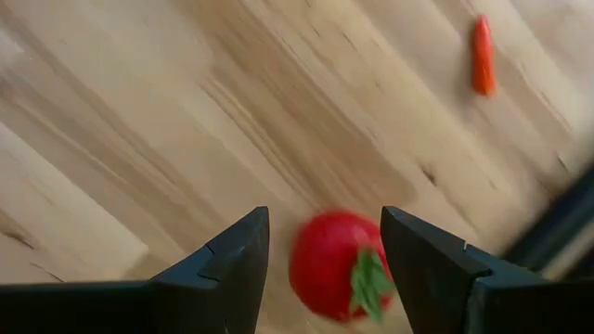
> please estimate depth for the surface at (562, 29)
around 23.0 centimetres
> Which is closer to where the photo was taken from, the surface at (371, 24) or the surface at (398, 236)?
the surface at (398, 236)
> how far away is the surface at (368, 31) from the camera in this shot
around 21.3 centimetres
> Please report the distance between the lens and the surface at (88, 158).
around 19.9 centimetres
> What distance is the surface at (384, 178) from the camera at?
around 22.6 centimetres
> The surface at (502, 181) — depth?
around 23.7 centimetres
